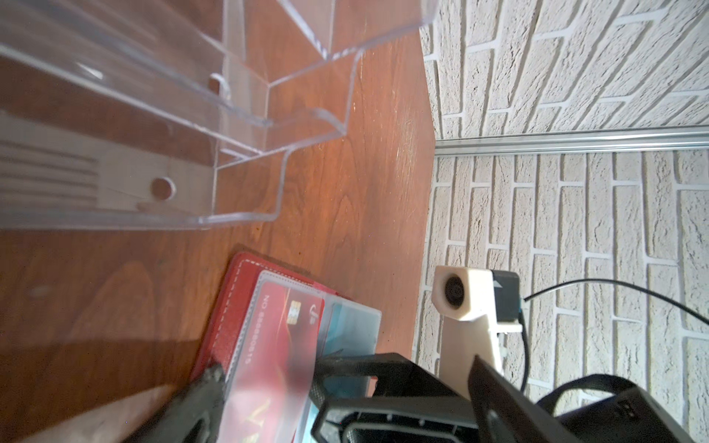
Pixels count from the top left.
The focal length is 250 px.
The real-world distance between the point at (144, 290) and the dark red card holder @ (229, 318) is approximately 31 mm.
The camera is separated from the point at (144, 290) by 75 mm.
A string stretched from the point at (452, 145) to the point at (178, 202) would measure 722 mm.
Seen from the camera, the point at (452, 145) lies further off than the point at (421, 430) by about 565 mm.
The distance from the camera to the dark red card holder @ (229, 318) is 98 mm.
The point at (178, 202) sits 81 mm from the camera.
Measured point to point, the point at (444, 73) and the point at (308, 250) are 482 mm apart.
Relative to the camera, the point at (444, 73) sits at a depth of 476 mm.
